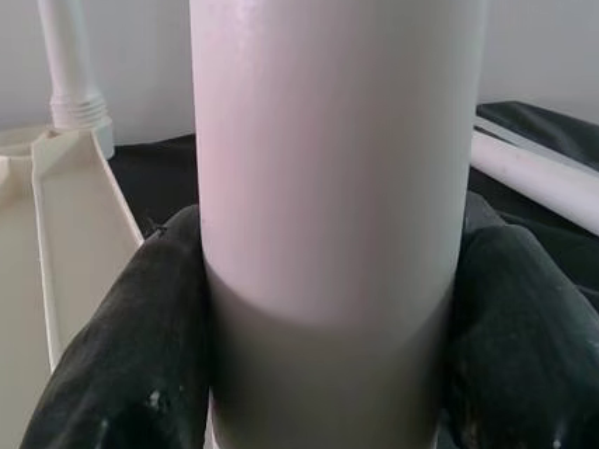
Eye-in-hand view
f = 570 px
Measure how far the point at [277, 352] and the point at [243, 271] are from each other. (Unit: cm) Roughly is fine. Write numbers in words. -> one centimetre
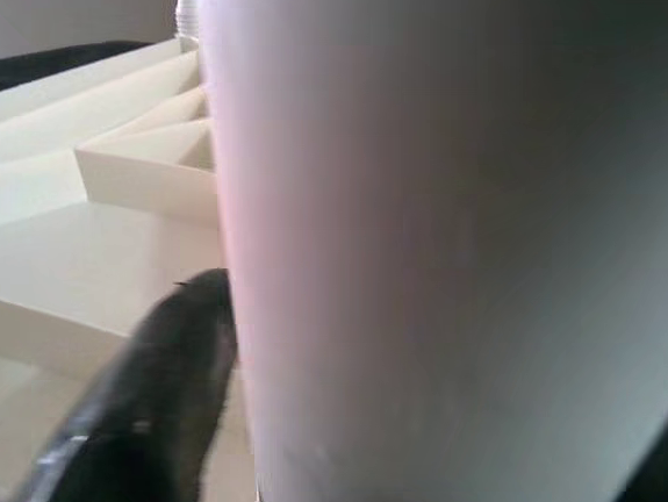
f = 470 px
Measure how far the point at [576, 277] and the point at [392, 187] are from each other. (Unit: cm) Roughly is fine. Write numbers in words. -> two centimetres
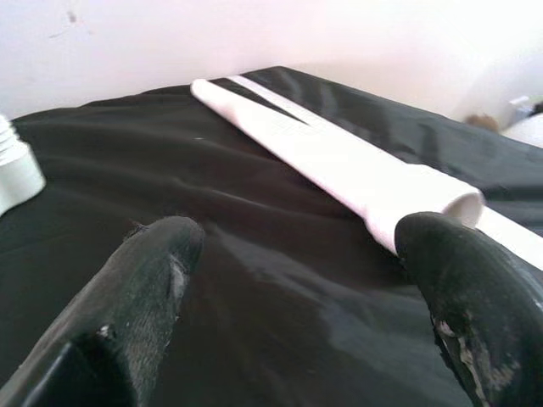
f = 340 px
Measure how far the point at [529, 281] and the point at [221, 114] are from each other. (Unit: cm) Roughly is fine. Write numbers in words. -> thirty-six centimetres
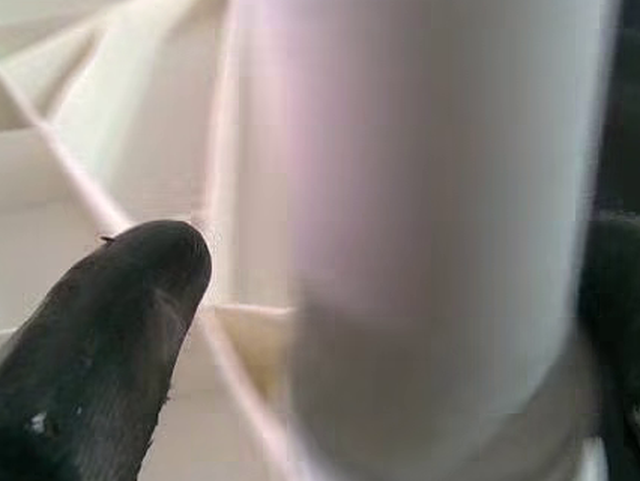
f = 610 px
Measure how far the point at [410, 429] and the point at [628, 299] are from each other. (Unit: cm) Roughly is fine. Write numbers in words. -> three centimetres
